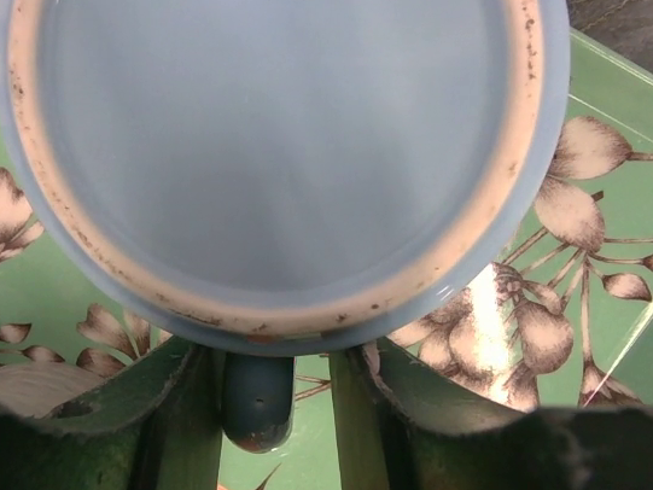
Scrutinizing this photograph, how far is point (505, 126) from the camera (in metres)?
0.089

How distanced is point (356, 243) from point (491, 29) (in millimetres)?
42

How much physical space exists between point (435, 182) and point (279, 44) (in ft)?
0.120

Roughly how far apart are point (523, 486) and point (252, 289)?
65 millimetres

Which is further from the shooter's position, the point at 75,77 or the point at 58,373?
the point at 58,373

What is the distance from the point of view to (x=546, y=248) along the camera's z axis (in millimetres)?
181

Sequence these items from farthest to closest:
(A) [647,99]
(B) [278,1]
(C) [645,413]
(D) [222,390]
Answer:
1. (A) [647,99]
2. (D) [222,390]
3. (B) [278,1]
4. (C) [645,413]

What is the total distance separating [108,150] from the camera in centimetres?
9.2

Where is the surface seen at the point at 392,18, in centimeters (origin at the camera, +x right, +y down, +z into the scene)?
(1.1, -3.8, 8.9)

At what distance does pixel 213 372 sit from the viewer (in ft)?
0.350

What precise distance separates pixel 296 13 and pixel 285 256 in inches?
1.67

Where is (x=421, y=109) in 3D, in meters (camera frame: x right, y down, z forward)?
(0.016, -0.023, 0.091)

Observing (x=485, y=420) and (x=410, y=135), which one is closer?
(x=485, y=420)

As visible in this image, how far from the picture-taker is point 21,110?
3.44 inches

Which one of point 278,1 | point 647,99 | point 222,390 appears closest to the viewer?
point 278,1

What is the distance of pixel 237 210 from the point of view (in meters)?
0.095

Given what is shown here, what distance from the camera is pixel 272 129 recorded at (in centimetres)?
9.3

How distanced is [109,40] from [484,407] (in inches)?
3.39

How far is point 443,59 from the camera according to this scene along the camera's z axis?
8.9 cm

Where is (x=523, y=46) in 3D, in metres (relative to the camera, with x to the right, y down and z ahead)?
(0.031, -0.032, 0.086)

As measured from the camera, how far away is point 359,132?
0.304 feet

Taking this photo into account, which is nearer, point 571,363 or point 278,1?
point 278,1
